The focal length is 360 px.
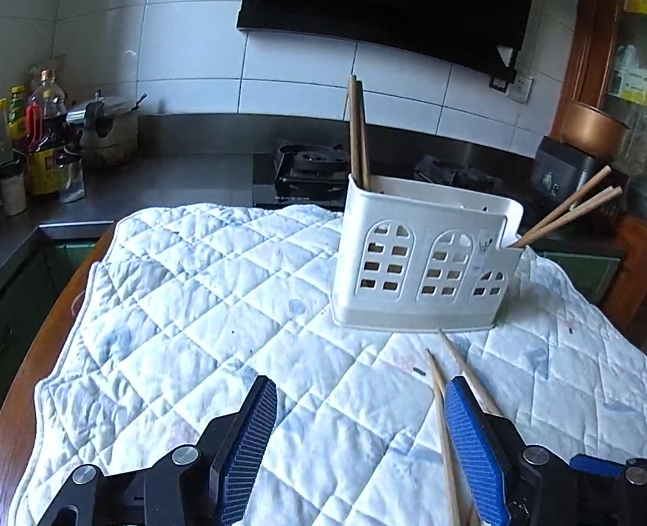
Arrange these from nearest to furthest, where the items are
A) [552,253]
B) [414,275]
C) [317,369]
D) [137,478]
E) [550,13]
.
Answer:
[137,478] < [317,369] < [414,275] < [552,253] < [550,13]

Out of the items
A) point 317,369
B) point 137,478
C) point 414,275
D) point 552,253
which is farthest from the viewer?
point 552,253

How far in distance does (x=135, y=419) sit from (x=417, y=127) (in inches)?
45.94

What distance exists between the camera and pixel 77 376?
0.259 meters

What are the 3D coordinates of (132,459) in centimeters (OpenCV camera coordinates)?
(-14.1, 13.5, 20.7)

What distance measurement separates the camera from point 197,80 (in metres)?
0.948

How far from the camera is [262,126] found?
103.7 centimetres

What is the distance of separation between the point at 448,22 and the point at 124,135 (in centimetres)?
97.3

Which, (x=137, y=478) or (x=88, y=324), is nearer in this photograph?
(x=137, y=478)

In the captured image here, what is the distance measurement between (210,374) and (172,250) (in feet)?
0.759

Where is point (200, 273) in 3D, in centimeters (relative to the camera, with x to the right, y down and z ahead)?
(-14.9, 1.1, 42.3)

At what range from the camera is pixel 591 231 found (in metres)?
0.900

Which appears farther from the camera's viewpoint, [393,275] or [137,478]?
[393,275]

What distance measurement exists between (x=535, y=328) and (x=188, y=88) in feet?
3.494

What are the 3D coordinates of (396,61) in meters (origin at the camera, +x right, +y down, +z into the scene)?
(0.215, -0.645, 1.014)

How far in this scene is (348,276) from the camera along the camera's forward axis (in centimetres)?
34.6

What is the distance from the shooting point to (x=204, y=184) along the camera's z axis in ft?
2.534

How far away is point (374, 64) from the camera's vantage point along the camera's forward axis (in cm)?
101.3

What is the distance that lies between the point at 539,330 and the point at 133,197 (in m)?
0.764

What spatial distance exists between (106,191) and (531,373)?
84.6 centimetres

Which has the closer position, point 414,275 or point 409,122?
point 414,275

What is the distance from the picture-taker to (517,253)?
34.5cm

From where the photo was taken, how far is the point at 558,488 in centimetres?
5.4
